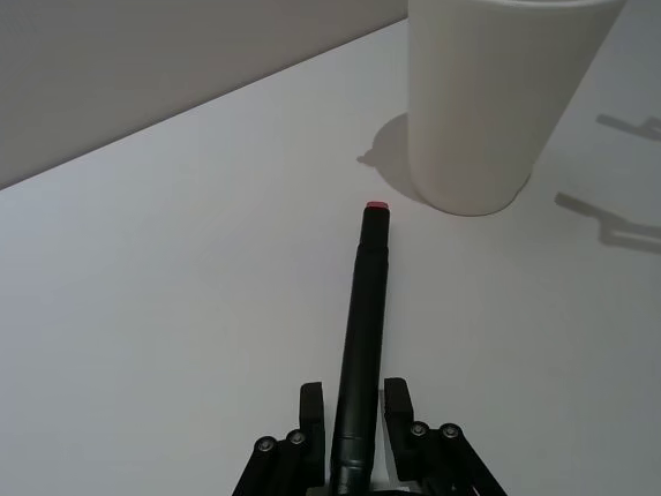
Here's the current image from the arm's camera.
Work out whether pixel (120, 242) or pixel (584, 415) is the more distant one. pixel (120, 242)
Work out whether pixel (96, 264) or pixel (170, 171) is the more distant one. pixel (170, 171)
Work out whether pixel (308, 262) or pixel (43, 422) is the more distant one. pixel (308, 262)
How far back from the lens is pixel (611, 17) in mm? 148
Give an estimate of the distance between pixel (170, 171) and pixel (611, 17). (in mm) 211
